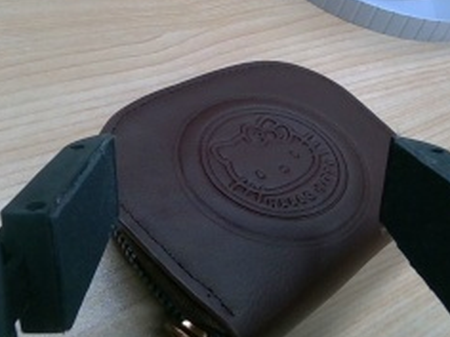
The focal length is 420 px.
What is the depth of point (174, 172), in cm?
12.7
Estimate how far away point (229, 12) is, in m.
0.25
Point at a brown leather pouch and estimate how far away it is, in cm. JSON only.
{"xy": [252, 147], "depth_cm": 13.9}
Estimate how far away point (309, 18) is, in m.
0.26
